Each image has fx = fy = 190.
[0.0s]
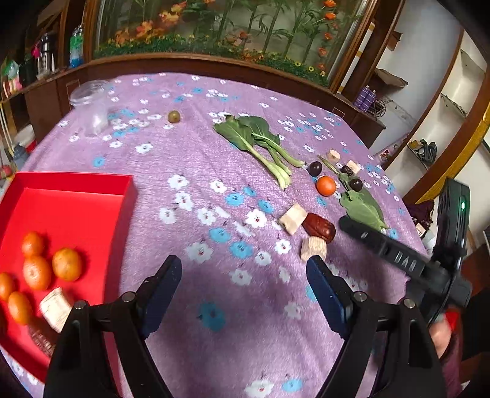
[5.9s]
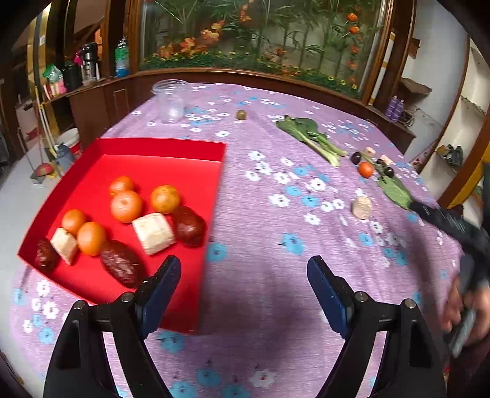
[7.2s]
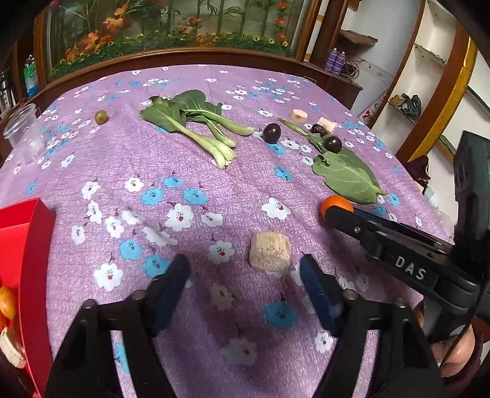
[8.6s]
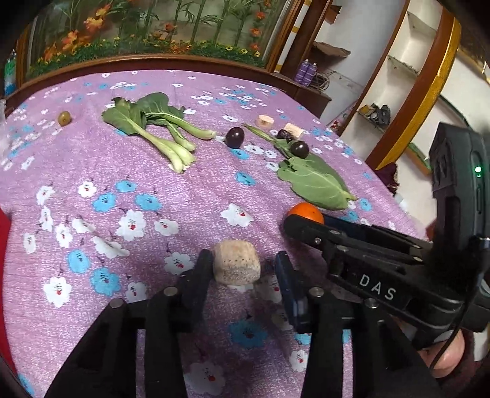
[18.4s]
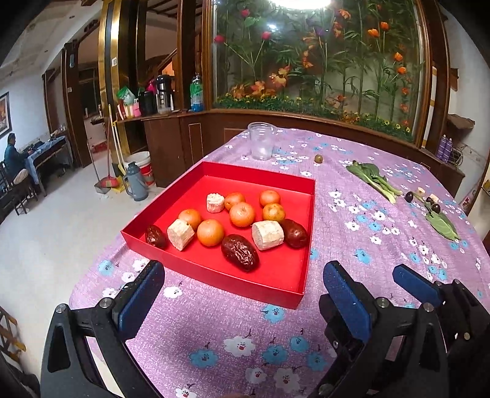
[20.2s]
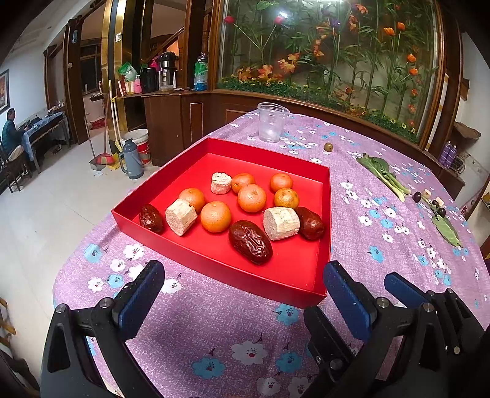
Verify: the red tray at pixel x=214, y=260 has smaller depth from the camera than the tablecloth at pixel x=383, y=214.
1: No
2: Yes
2: Yes
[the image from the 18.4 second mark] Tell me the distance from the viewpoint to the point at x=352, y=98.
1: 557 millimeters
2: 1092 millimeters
2: 1092 millimeters
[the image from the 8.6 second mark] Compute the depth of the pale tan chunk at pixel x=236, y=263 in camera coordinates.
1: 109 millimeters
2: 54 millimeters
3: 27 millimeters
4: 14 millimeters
1: 109 millimeters
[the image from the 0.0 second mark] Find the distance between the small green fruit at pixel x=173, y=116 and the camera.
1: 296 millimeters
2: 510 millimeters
1: 296 millimeters
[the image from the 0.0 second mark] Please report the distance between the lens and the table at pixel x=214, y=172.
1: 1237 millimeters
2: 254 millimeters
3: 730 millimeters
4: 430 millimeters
2: 254 millimeters
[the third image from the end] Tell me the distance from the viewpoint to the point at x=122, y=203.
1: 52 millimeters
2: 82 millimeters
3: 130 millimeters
3: 130 millimeters
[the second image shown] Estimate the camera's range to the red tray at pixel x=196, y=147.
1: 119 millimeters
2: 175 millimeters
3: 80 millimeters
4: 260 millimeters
4: 260 millimeters
